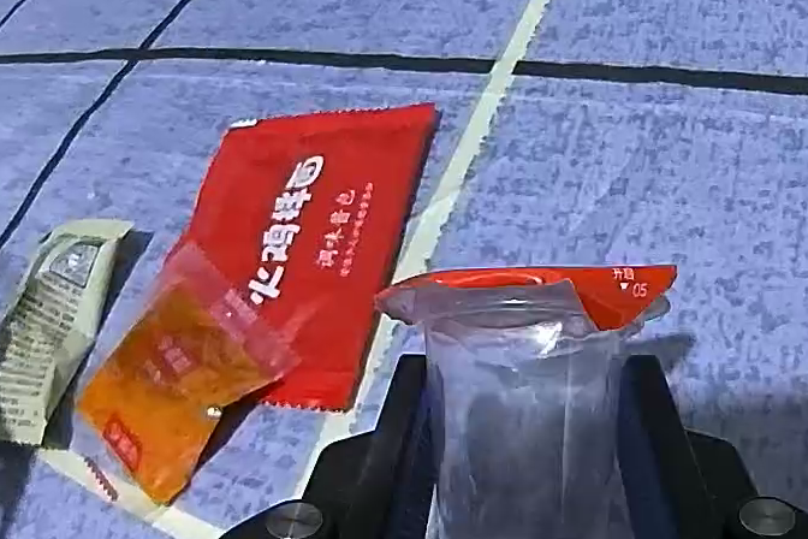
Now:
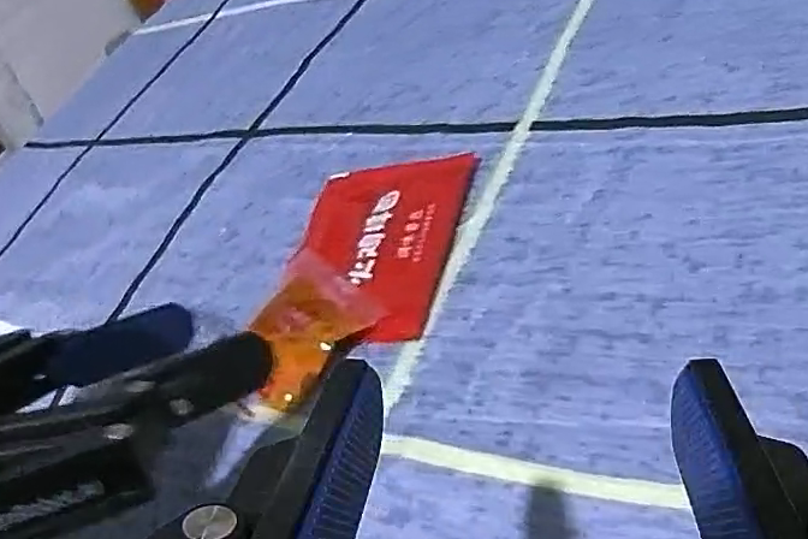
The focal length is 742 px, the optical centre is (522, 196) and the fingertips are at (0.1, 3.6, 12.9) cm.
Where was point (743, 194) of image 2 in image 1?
out of view
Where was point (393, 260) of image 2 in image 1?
[310, 270]
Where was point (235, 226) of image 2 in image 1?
[105, 191]
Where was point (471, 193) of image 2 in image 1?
[428, 168]
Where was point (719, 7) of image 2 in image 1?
out of view
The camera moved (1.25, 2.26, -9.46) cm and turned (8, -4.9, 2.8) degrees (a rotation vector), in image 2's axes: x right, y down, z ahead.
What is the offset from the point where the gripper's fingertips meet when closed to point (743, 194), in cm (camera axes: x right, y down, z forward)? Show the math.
Same point in image 1: out of view, so can't triangulate
Depth by eye ≈ 25.3 cm
Right of the camera ≈ 7.8 cm
Down from the camera ≈ -0.1 cm
From the fingertips = (right, down, depth) − fingertips = (7.8, -0.1, 25.3) − (0.1, 3.6, 12.9) = (7.7, -3.7, 12.4) cm
Is that point where the fingertips would close? no
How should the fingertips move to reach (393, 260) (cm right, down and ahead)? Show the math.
Same point in image 1: (310, 270)
Lens distortion: small
Without the rotation = (310, 270) rotated by (-8, 4.9, -2.8) degrees = (379, 383)
Disparity in y = 383 − 260 = 123 px
Pixels from centre = 383 − 196 = 187 px
Depth = (focal length × move down − pixels from centre × move ahead) ÷ disparity = (742 × 2.26 − 187 × (-9.46)) ÷ 123 = (1676.92 − (-1769.02)) ÷ 123 = 3445.94 ÷ 123 = 28.0 cm
Right of the camera = (x − centre x) × depth ÷ focal length = (393 − 522) × 28.0 ÷ 742 = -4.9 cm
Down from the camera = (y − centre y) × depth ÷ focal length = (260 − 196) × 28.0 ÷ 742 = 2.4 cm
From the fingertips = (right, down, depth) − fingertips = (-4.9, 2.4, 28.0) − (0.1, 3.6, 12.9) = (-5.0, -1.2, 15.1) cm
Is that point where the fingertips would close? no
